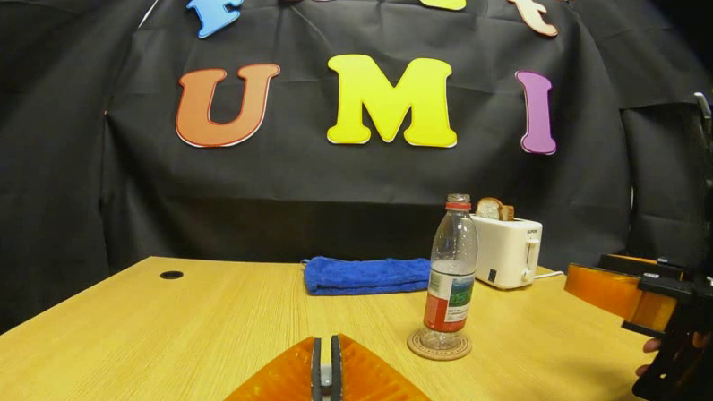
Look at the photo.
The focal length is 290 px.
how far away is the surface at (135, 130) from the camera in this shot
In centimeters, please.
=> Somewhere near 65.7 centimeters.
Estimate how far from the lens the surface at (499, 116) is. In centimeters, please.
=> It's about 73.0 centimeters away.
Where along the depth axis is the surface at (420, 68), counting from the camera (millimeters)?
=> Estimated at 733 millimeters.
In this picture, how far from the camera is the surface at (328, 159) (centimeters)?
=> Depth: 72.3 centimeters.
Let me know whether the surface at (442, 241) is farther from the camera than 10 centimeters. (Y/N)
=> Y
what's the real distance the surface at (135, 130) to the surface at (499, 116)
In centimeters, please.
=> Somewhere around 108.2 centimeters.
